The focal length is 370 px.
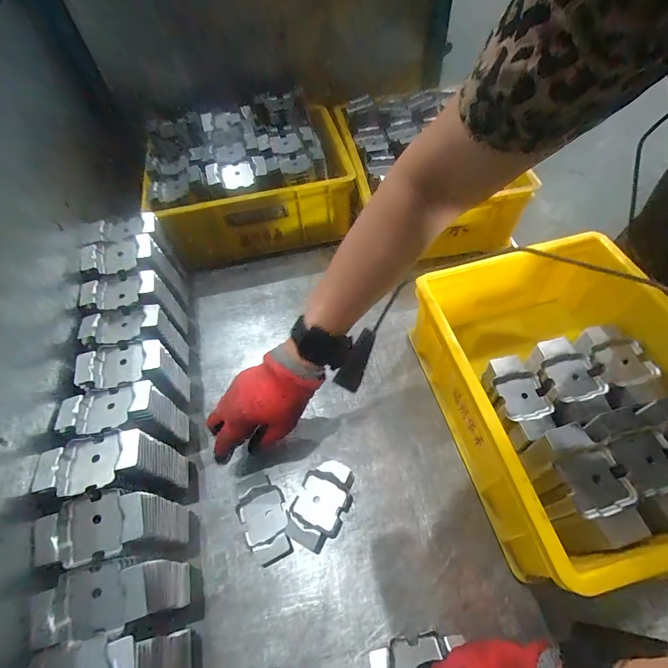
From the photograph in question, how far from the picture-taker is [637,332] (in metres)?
0.443

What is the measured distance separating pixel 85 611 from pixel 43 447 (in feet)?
0.483

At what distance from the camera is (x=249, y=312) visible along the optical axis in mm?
592

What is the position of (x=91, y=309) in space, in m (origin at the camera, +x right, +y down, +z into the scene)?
(-0.299, -0.030, 0.459)

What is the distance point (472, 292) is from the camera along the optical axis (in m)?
0.491

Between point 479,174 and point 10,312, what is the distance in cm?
56.0

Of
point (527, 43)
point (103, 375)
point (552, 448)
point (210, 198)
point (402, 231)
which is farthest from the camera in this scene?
point (210, 198)

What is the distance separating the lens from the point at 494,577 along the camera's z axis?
0.383 metres

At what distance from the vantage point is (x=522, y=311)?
561mm

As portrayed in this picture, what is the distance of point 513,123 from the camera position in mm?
233

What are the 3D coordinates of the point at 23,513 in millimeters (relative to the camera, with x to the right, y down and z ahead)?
(-265, 154, 321)

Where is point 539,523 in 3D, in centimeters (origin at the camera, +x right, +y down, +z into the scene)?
(17.0, 15.7, 30.6)

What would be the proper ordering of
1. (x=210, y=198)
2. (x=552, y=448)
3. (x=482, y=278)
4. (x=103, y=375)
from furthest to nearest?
(x=210, y=198) > (x=482, y=278) > (x=103, y=375) > (x=552, y=448)

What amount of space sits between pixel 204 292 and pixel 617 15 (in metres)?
0.577

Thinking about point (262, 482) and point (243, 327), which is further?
point (243, 327)

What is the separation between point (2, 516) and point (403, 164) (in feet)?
1.459

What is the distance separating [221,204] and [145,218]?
10.9 cm

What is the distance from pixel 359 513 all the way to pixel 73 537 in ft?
0.911

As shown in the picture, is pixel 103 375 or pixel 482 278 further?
pixel 482 278

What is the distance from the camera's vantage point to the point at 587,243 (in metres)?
0.468

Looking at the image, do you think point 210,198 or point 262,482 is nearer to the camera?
point 262,482

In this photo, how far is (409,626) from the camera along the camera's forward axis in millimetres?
366

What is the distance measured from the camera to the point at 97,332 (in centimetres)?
44.4
